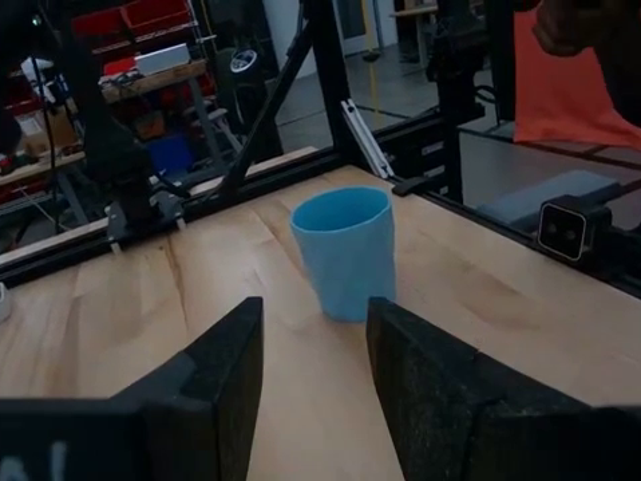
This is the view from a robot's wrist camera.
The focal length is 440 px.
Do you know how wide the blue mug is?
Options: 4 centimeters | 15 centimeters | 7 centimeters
7 centimeters
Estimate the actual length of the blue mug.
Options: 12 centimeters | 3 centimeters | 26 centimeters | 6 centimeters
12 centimeters
